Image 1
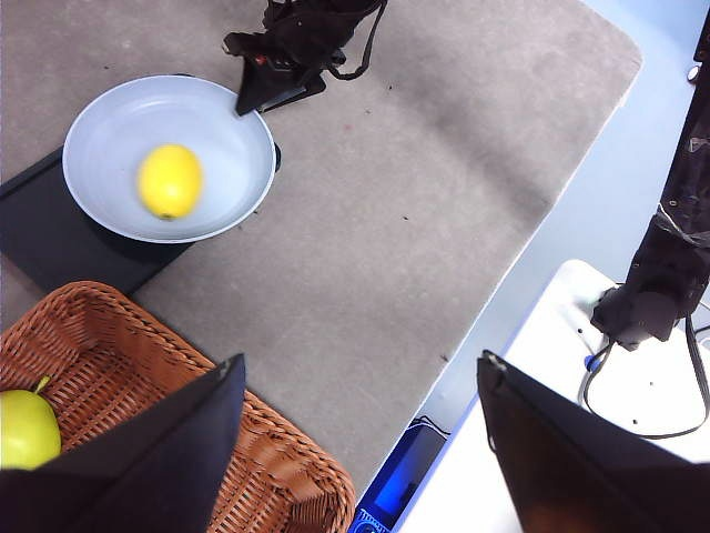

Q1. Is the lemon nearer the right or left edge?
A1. Left

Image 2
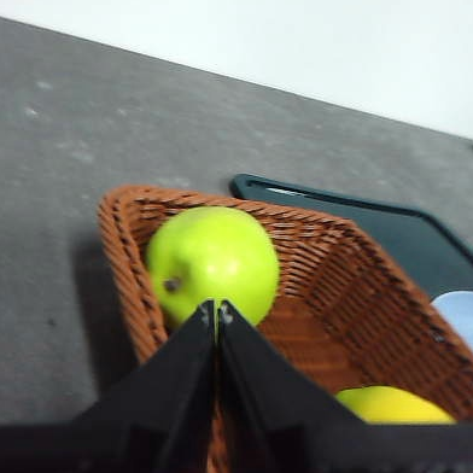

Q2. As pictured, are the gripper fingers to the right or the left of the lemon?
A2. Left

